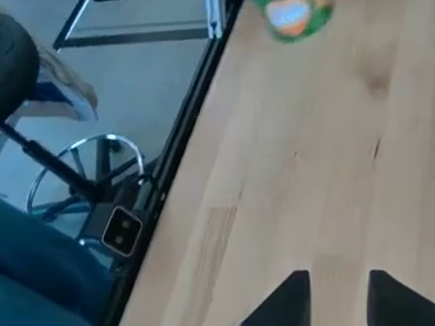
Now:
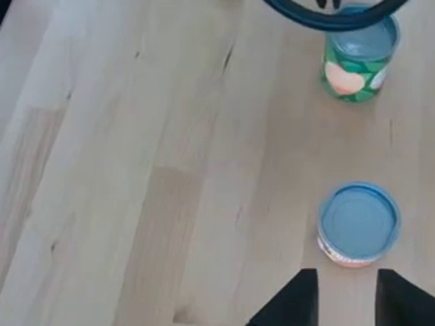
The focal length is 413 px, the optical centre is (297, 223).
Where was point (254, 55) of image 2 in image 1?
[402, 143]
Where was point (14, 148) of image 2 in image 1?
[199, 242]
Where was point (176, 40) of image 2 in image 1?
[329, 137]
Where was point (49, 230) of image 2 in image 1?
[228, 315]
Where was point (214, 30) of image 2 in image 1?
[363, 123]
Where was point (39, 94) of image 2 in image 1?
[217, 195]
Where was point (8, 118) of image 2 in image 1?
[194, 217]
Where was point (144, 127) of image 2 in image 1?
[304, 219]
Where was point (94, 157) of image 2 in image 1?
[263, 248]
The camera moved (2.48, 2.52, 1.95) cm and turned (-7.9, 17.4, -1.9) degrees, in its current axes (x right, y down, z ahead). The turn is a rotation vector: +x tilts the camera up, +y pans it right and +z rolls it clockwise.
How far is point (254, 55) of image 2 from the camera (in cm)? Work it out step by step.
Same point in image 1: (402, 143)
Lens distortion: small
Without the rotation = (402, 143) rotated by (7.9, -17.4, 1.9) degrees = (279, 87)
Shift in y = 87 − 55 = 32 px
Pixels from centre = 87 − 223 = -136 px
Depth = (focal length × move down − pixels from centre × move ahead) / shift = (413 × 2.52 − (-136) × 1.95) / 32 = (1040.76 − (-265.2)) / 32 = 1305.96 / 32 = 40.8 cm
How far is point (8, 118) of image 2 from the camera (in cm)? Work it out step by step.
Same point in image 1: (194, 217)
Lens distortion: too large to triangulate
Depth by eye ≈ 37.9 cm
